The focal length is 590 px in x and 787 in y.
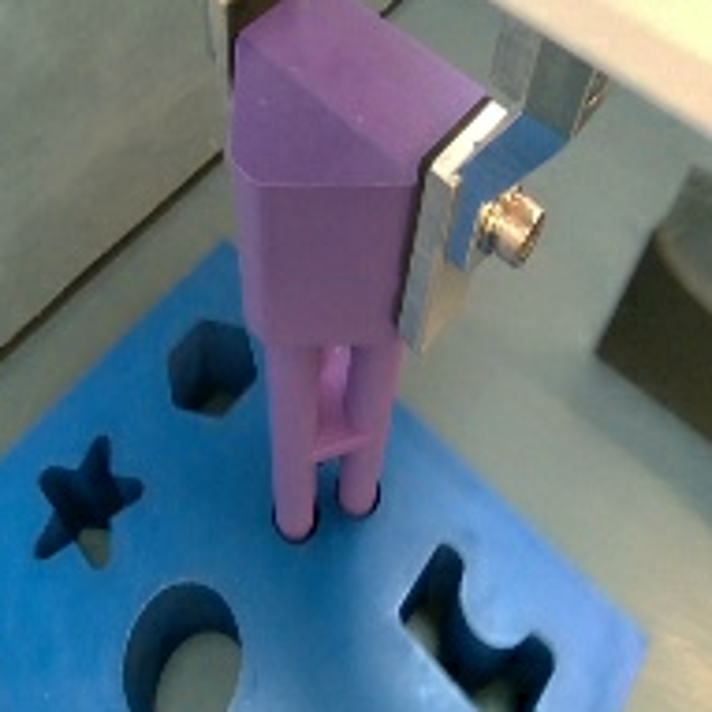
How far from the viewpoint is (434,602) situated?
252 mm

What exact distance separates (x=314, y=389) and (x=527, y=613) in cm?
10.8

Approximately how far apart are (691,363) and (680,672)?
106 millimetres

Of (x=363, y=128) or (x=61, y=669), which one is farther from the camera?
(x=61, y=669)

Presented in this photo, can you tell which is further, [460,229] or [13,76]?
[13,76]

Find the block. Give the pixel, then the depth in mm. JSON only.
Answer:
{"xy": [352, 680], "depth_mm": 201}

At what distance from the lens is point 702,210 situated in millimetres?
355

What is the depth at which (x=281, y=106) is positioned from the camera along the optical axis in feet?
0.394

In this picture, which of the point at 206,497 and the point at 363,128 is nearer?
the point at 363,128

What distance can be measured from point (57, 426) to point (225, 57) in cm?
16.5

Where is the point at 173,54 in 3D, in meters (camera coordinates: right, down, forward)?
(-0.119, -0.148, 0.366)

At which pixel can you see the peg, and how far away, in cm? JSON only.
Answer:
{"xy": [337, 195], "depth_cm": 11.5}

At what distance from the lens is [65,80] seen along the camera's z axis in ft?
1.066

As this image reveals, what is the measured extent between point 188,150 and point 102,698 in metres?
0.266

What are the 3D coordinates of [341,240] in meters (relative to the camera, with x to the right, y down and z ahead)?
(-0.003, -0.018, 0.122)

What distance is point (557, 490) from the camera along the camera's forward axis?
0.293 m

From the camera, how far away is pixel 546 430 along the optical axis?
30.8 centimetres

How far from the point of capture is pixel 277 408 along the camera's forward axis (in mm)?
167

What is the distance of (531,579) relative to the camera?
0.221 m
